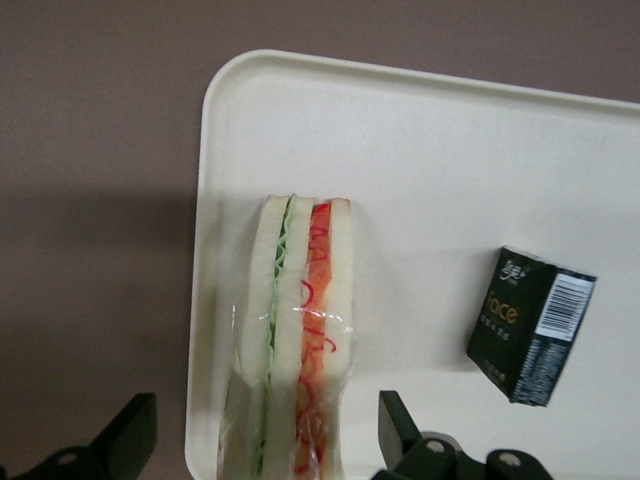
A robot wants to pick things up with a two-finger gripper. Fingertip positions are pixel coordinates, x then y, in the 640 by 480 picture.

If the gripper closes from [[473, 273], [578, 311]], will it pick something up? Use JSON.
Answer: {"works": true}

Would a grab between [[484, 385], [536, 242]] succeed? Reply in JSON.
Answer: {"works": true}

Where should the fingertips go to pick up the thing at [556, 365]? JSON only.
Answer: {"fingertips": [[481, 385], [557, 249]]}

